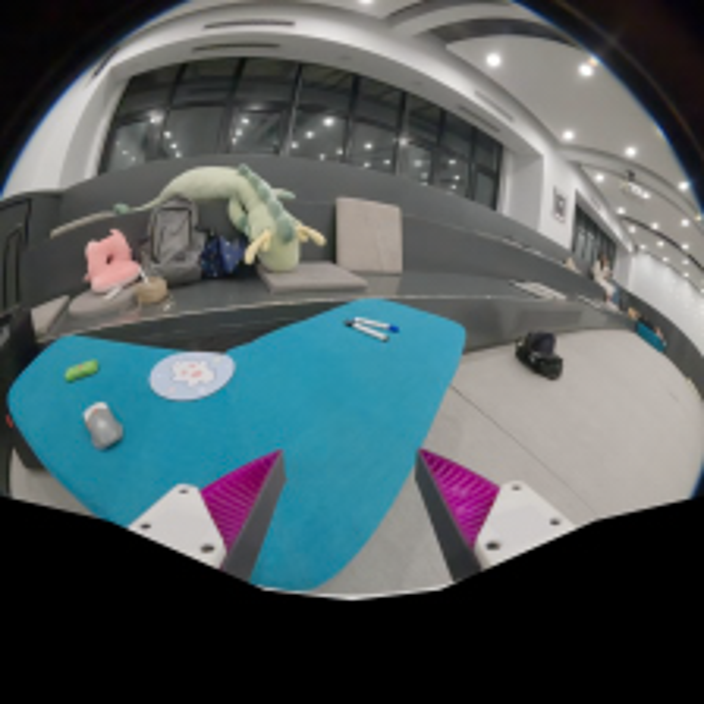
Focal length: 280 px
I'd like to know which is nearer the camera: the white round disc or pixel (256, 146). the white round disc
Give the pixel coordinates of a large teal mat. (331, 425)
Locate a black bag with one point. (542, 359)
